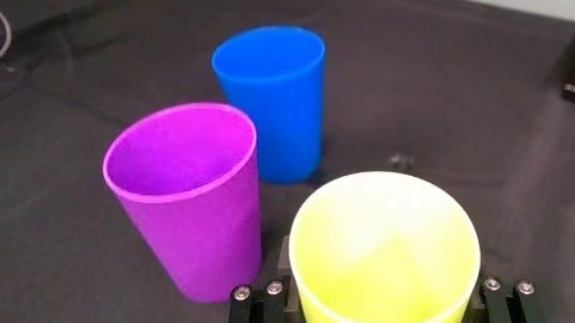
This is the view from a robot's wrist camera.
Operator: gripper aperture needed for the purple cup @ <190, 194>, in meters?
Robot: 0.056
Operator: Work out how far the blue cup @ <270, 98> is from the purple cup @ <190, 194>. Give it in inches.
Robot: 3.3
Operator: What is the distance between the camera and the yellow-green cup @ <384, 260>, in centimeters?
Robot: 17.9
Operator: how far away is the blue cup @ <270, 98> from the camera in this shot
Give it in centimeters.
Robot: 24.8
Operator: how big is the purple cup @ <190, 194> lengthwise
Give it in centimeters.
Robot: 9.1
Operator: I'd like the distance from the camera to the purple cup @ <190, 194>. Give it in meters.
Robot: 0.176
